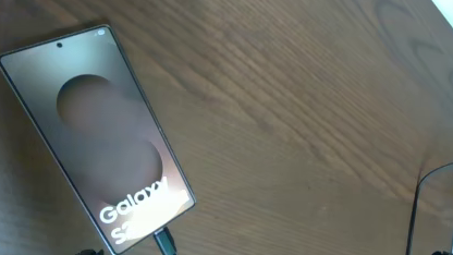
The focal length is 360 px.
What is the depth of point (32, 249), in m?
0.240
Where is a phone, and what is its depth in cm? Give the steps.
Position in the image: (69, 74)
Opposite edges: (50, 40), (162, 226)
Apparent size = sqrt((162 - 50)**2 + (226 - 40)**2) = 217 px
Actual size ~ 15.8 cm
Depth = focal length * actual size / apparent size = 360 * 15.8 / 217 = 26.2 cm
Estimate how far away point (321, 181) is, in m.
0.429
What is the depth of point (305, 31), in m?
0.412
